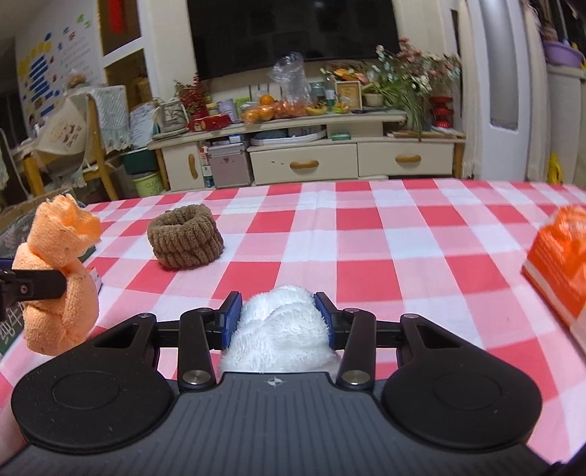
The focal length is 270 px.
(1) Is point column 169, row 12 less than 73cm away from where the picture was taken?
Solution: No.
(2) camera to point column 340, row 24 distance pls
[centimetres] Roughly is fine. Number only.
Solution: 108
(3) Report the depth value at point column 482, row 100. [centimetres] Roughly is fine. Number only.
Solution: 88
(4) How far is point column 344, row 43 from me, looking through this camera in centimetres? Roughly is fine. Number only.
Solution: 113
